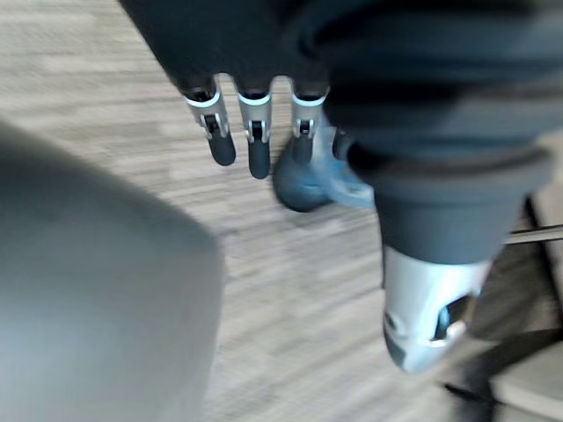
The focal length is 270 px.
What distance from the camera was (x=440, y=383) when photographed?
30.00 inches

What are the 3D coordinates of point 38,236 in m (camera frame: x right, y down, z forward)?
(-0.082, 0.005, 0.086)

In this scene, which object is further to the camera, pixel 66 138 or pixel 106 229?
pixel 66 138

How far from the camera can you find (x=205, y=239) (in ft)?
0.499

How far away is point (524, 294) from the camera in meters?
0.982

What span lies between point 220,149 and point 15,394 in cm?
12.8

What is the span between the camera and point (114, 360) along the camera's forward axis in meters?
0.094

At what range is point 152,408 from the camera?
4.13 inches

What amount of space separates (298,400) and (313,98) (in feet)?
2.132

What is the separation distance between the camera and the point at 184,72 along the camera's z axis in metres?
0.079

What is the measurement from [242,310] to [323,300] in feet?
0.657

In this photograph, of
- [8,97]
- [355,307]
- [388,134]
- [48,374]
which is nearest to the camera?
[388,134]

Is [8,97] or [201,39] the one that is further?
[8,97]

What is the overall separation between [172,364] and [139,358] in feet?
0.057

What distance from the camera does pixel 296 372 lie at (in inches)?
23.58

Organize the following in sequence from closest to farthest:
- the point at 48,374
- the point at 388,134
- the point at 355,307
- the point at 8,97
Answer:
1. the point at 388,134
2. the point at 48,374
3. the point at 8,97
4. the point at 355,307

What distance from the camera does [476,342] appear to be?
837mm

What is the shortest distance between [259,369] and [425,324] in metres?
0.593

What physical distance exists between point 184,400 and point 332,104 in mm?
136

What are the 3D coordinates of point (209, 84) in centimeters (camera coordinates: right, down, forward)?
(-3.2, -5.4, 10.7)

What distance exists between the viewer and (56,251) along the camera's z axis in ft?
0.291

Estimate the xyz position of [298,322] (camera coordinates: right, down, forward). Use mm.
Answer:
(20, 238, 618)

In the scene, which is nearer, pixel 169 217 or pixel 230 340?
pixel 169 217
